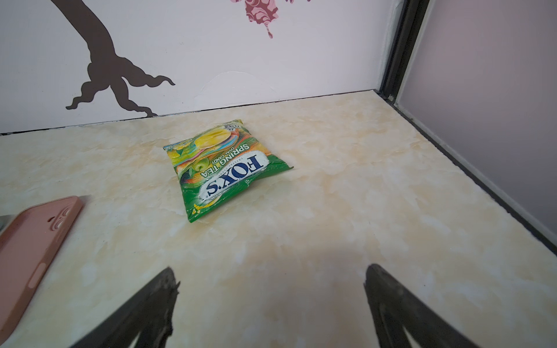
finger-to-green candy bag at pixel 222,172 gap (inches) = 6.6
